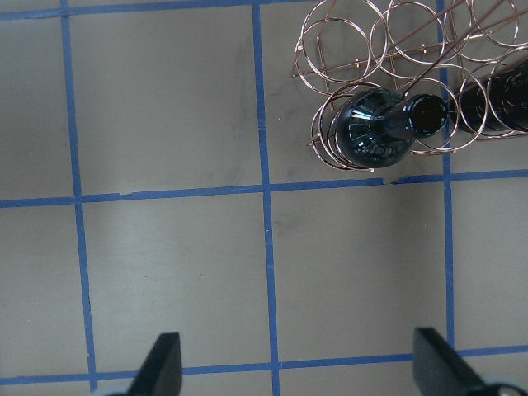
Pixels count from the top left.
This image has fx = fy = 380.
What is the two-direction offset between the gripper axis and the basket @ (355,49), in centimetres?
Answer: right by 10.3 centimetres, up by 21.7 centimetres
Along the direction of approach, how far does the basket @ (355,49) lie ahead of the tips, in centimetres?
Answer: 34.8 centimetres
